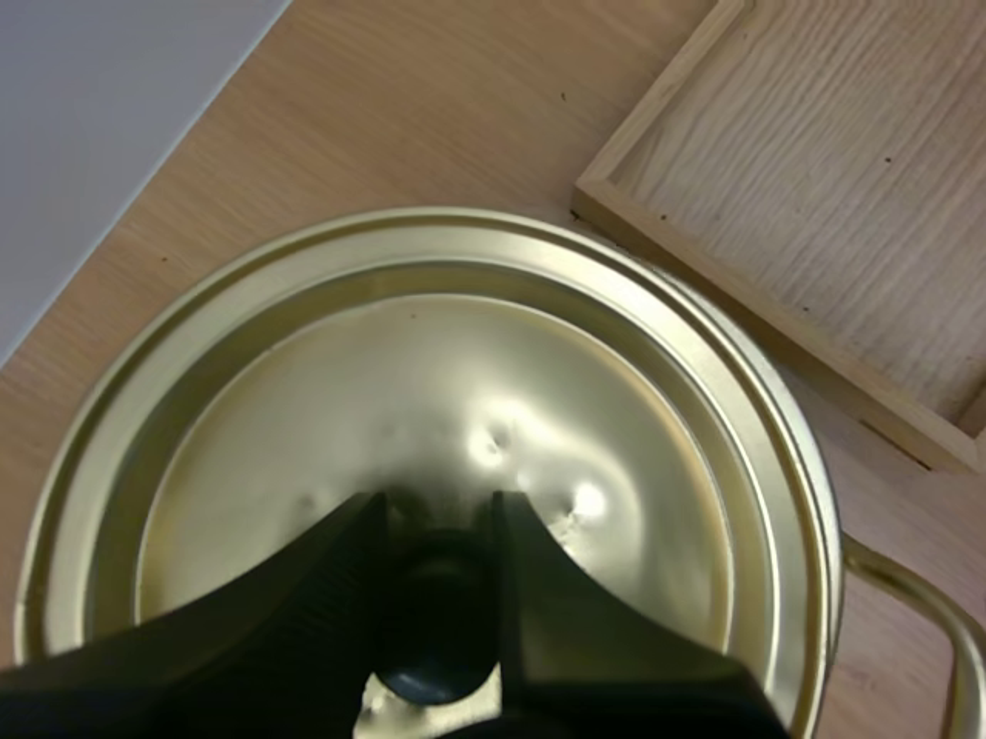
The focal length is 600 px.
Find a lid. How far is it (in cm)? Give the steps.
Location: (439, 357)
Edges: (75, 418), (826, 486)
Apparent size = √((826 − 75)² + (486 − 418)²) = 754 px
Actual size ≈ 16.7 cm
Distance = focal length × actual size / apparent size = 600 × 16.7 / 754 = 13.3 cm
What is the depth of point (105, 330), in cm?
24.3
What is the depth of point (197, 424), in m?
0.142
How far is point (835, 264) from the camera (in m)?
0.213
